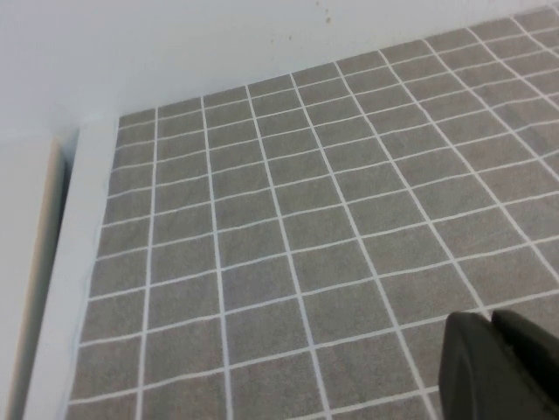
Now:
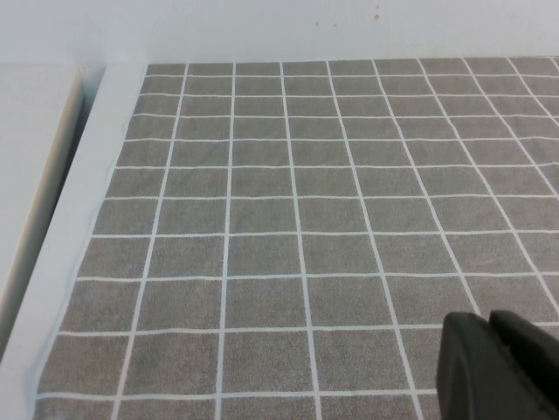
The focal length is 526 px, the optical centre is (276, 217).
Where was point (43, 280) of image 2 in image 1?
[48, 354]
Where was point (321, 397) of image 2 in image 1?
[333, 416]
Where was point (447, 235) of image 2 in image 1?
[435, 223]
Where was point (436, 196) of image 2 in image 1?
[417, 186]
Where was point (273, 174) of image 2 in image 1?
[255, 199]
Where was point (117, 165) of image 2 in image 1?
[103, 224]
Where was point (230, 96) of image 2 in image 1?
[202, 130]
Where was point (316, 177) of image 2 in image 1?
[297, 192]
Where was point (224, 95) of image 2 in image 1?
[196, 131]
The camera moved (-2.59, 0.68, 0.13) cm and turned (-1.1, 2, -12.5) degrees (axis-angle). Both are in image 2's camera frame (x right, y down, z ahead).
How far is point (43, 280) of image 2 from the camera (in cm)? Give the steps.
In image 1: (48, 354)
Lens distortion: small
With the camera's turn undone = (48, 354) rotated by (1.1, -2, 12.5) degrees = (3, 290)
Parallax in x = 3 - 43 = -40 px
Pixels from centre = 3 - 276 = -273 px
Depth = (focal length * move right - pixels from centre * move ahead) / parallax = (526 * (-2.59) - (-273) * 0.13) / (-40) = (-1362.34 - (-35.49)) / (-40) = -1326.85 / (-40) = 33.2 cm
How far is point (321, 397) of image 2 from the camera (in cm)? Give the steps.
In image 1: (333, 416)
Lens distortion: small
With the camera's turn undone = (333, 416) rotated by (1.1, -2, 12.5) degrees = (271, 410)
Parallax in x = 271 - 321 = -50 px
Pixels from centre = 271 - 276 = -5 px
Depth = (focal length * move right - pixels from centre * move ahead) / parallax = (526 * (-2.59) - (-5) * 0.13) / (-50) = (-1362.34 - (-0.65)) / (-50) = -1361.69 / (-50) = 27.2 cm
